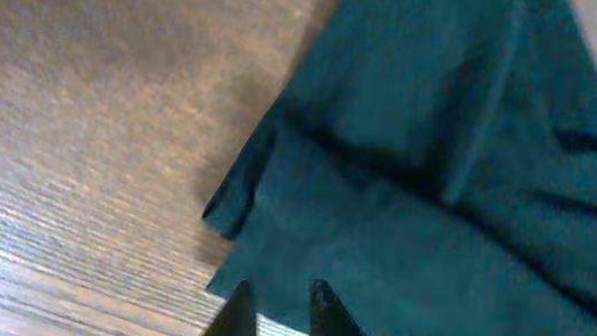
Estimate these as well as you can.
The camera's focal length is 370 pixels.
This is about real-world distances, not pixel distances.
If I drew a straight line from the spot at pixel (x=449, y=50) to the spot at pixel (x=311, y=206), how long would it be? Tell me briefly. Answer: That's roughly 0.098 metres.
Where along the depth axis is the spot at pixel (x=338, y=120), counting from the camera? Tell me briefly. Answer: Roughly 0.168 metres from the viewpoint.
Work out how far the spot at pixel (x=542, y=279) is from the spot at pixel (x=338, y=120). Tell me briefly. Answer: Just about 0.133 metres.
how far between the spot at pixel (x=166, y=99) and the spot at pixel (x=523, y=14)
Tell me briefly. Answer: I get 0.166 metres.
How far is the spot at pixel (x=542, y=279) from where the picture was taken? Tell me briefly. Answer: Maybe 0.189 metres.
